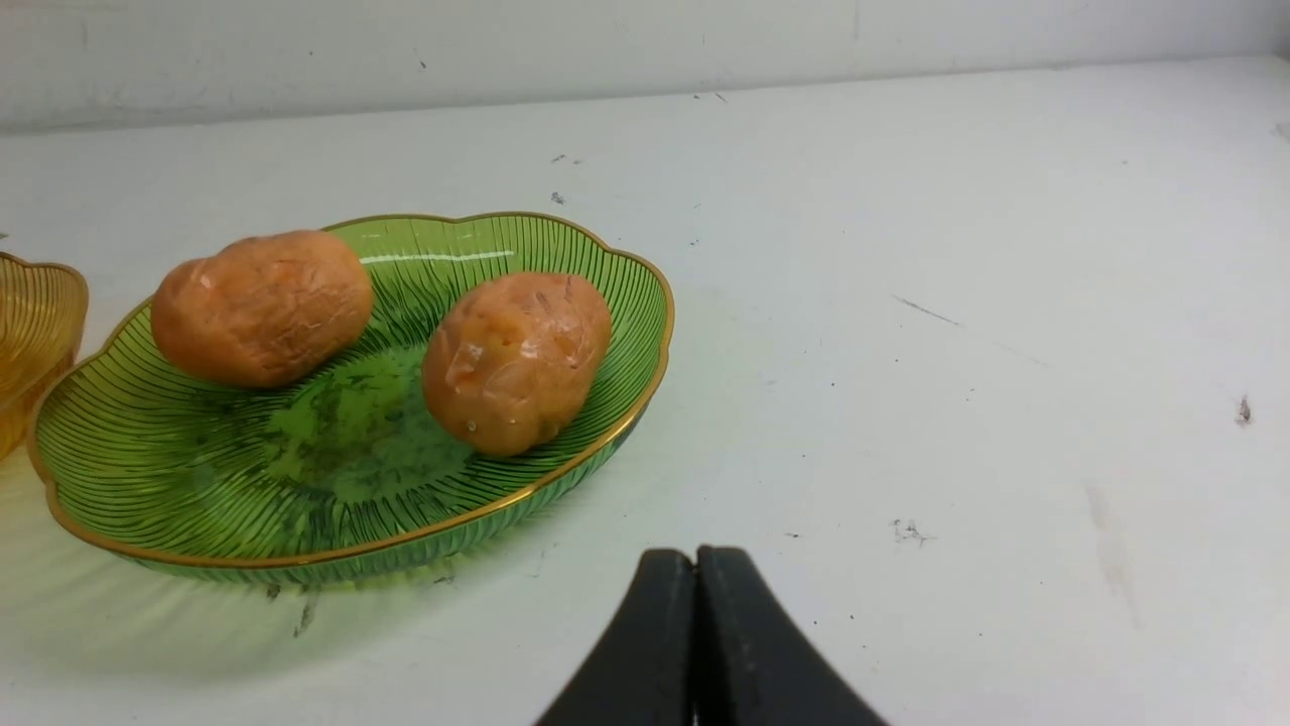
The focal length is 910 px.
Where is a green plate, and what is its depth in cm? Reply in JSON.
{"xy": [152, 473], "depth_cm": 34.4}
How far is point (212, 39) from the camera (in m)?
0.67
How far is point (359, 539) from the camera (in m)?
0.33
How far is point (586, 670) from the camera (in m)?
0.09
